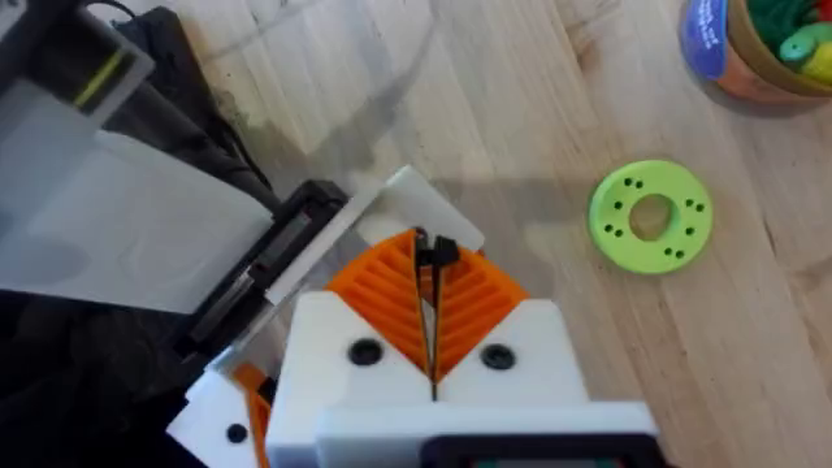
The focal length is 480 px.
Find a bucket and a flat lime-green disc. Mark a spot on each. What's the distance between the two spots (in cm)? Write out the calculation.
Bucket: at (761, 59), depth ≈ 27.9 cm
Flat lime-green disc: at (650, 213), depth ≈ 38.0 cm
Offset across the image ≈ 9.0 cm
Depth offset = 38.0 - 27.9 = 10.1 cm
Total distance = √(offset across the image² + depth offset²) = √(9.0² + 10.1²) = 13.5 cm
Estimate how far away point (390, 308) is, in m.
0.144
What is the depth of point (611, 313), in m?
0.392
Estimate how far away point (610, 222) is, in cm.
36.6
